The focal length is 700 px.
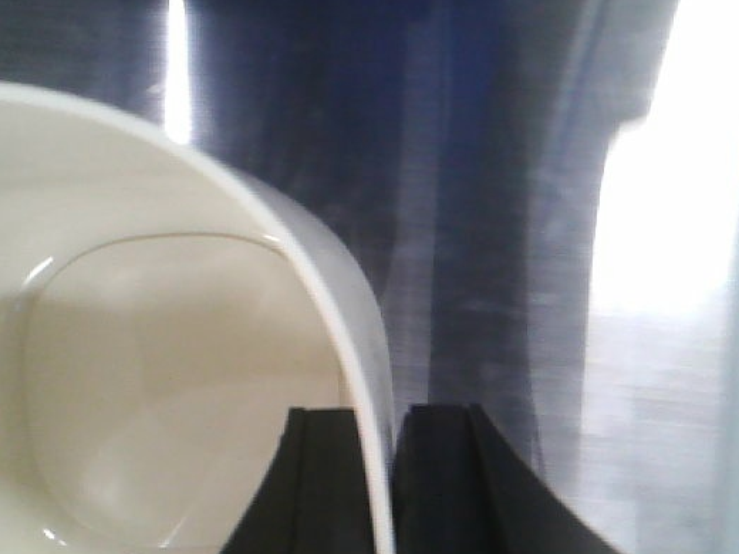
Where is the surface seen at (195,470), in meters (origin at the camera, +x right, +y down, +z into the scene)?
(-0.045, 0.050, 0.184)

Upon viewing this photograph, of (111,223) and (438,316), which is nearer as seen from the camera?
(111,223)

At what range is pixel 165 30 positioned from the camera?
0.911ft

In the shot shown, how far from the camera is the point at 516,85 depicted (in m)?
0.273

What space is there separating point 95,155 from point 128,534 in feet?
0.354

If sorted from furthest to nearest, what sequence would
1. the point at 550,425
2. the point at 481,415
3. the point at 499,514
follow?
the point at 550,425
the point at 481,415
the point at 499,514

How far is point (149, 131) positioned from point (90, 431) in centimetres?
10.0

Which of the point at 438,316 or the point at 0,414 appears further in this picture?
the point at 438,316

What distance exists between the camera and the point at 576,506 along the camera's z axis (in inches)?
10.19

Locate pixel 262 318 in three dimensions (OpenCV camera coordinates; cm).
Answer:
(-2.9, 1.1, 18.9)

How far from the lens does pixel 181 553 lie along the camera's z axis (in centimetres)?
18.1

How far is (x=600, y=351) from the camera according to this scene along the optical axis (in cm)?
26.2

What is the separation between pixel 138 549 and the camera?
185mm

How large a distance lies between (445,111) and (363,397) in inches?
7.96

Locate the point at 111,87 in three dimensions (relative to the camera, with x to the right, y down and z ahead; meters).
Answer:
(-0.100, -0.074, 0.277)

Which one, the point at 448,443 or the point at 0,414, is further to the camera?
the point at 0,414

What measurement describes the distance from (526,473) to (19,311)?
0.463ft

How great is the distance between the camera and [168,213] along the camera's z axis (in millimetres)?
165

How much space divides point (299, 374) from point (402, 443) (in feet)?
0.292

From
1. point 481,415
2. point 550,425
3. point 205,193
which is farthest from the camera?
point 550,425

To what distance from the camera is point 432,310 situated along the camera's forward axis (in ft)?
0.874

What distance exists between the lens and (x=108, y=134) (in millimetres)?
114

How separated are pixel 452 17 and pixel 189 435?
0.609ft
